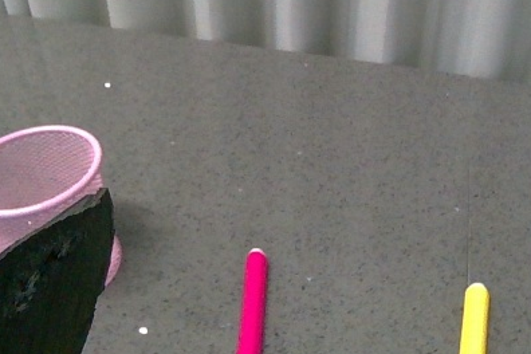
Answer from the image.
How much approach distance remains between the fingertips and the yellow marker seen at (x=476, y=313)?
~6.2in.
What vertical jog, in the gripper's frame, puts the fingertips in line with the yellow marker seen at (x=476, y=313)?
9.0in down.
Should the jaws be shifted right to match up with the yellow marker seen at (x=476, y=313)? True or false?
True.
